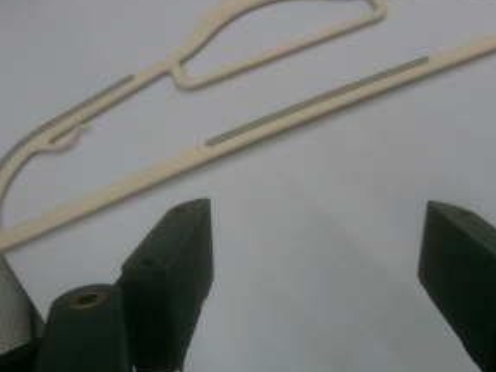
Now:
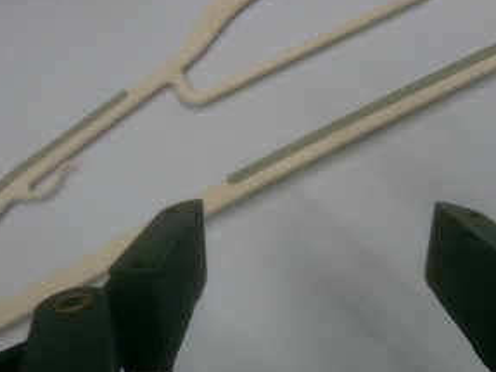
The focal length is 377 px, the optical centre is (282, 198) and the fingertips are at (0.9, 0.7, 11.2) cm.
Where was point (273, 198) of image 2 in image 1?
[241, 158]
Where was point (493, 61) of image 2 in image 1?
[421, 69]
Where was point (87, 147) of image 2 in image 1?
[99, 115]
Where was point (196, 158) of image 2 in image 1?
[183, 127]
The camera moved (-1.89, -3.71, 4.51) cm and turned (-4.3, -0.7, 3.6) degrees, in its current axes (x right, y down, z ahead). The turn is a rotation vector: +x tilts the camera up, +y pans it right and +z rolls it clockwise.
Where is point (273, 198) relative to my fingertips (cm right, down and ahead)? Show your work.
In image 1: (241, 158)
Lens distortion: small
Without the rotation = (241, 158) rotated by (4.3, 0.7, -3.6) degrees = (242, 132)
Parallax in y = 132 - 198 = -66 px
Pixels from centre = 132 - 198 = -66 px
Depth = (focal length × move down - pixels from centre × move ahead) / parallax = (377 × (-3.71) - (-66) × 4.51) / (-66) = (-1398.67 - (-297.66)) / (-66) = -1101.01 / (-66) = 16.7 cm
Right of the camera = (x - centre x) × depth / focal length = (273 - 282) × 16.7 / 377 = -0.4 cm
Down from the camera = (y - centre y) × depth / focal length = (198 - 198) × 16.7 / 377 = 0.0 cm
Offset = (right, down, depth) - fingertips = (-0.4, 0.0, 16.7) - (0.9, 0.7, 11.2) = (-1.3, -0.7, 5.5) cm
Is that point where the fingertips would close? no
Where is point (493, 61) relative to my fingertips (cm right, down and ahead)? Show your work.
In image 1: (421, 69)
Lens distortion: small
Without the rotation = (421, 69) rotated by (4.3, 0.7, -3.6) degrees = (421, 27)
Parallax in x = 421 - 493 = -72 px
Pixels from centre = 421 - 282 = 139 px
Depth = (focal length × move right - pixels from centre × move ahead) / parallax = (377 × (-1.89) - 139 × 4.51) / (-72) = (-712.53 - 626.89) / (-72) = -1339.42 / (-72) = 18.6 cm
Right of the camera = (x - centre x) × depth / focal length = (493 - 282) × 18.6 / 377 = 10.4 cm
Down from the camera = (y - centre y) × depth / focal length = (61 - 198) × 18.6 / 377 = -6.8 cm
Offset = (right, down, depth) - fingertips = (10.4, -6.8, 18.6) - (0.9, 0.7, 11.2) = (9.5, -7.5, 7.4) cm
Is that point where the fingertips would close? no
